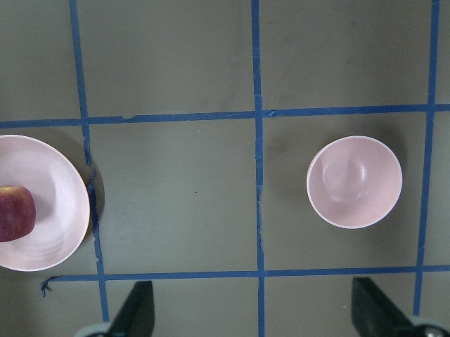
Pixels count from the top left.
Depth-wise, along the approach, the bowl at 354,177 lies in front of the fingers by 29.2 cm.
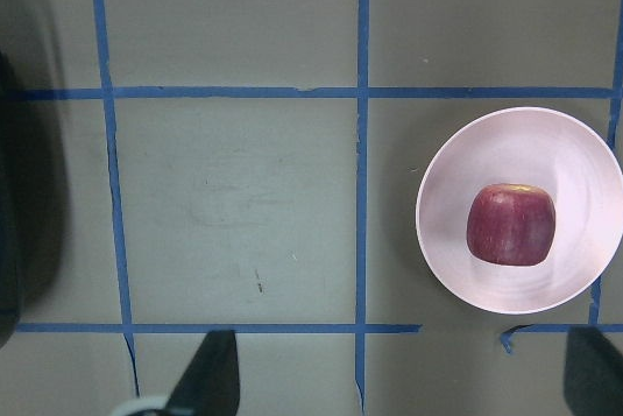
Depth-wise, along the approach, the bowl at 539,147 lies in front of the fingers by 36.2 cm.
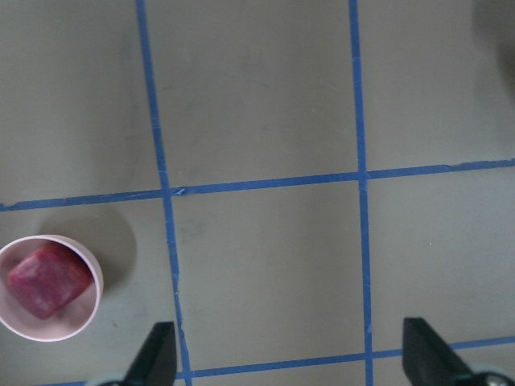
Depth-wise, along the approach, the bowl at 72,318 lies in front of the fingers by 24.6 cm.
